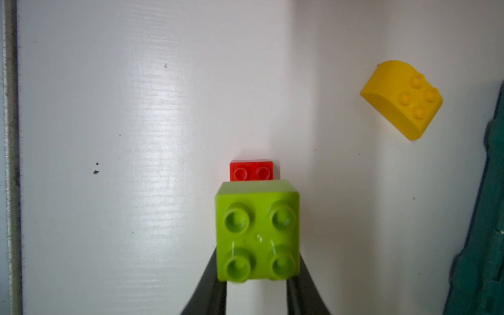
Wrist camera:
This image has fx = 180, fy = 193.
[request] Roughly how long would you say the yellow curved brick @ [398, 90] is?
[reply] 2.3 inches
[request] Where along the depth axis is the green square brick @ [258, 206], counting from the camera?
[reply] 2.6 inches
